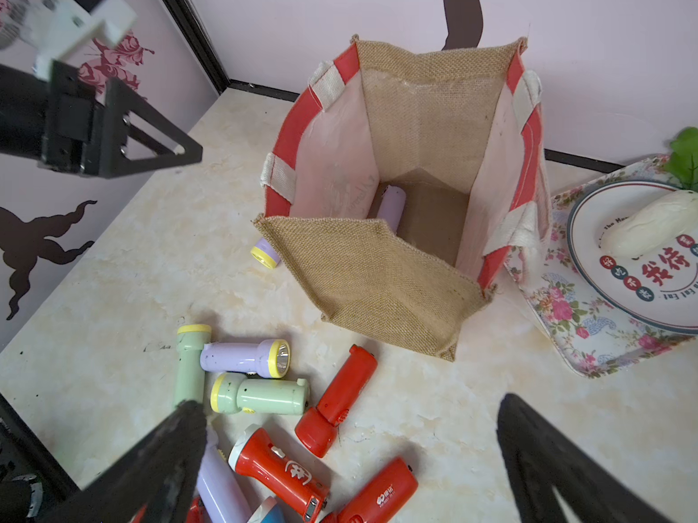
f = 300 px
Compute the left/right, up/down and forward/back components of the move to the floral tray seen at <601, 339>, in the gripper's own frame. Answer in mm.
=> It's 304mm right, 172mm down and 220mm forward in the gripper's frame.
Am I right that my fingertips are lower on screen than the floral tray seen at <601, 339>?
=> Yes.
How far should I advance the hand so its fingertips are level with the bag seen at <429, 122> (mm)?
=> Still 326mm.
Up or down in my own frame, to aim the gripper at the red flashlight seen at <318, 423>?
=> The gripper should go down.
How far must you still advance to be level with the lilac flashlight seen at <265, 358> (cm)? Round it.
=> 23cm along the approach axis.
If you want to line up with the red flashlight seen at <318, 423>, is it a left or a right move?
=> That's left.
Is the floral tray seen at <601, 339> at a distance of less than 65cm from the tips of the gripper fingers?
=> Yes.
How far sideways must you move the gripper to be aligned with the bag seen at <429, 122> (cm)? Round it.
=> Roughly 9cm right for the bag seen at <429, 122>.
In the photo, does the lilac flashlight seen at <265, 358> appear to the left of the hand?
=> Yes.
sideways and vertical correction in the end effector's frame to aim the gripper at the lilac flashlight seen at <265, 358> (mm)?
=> It's 114mm left and 210mm down.
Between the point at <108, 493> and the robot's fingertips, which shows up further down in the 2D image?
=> In the 2D image, the point at <108, 493> appears further down.
